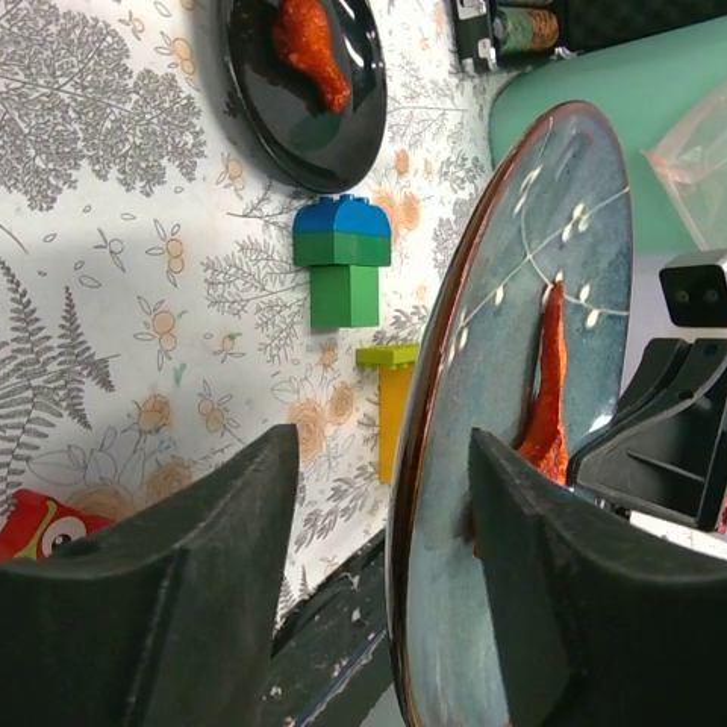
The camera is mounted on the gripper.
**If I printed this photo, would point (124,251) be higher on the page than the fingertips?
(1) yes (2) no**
(1)

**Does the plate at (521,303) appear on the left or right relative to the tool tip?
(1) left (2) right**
(2)

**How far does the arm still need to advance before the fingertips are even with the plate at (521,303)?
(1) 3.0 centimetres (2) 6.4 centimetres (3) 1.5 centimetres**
(2)

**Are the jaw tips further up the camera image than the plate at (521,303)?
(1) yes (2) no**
(2)

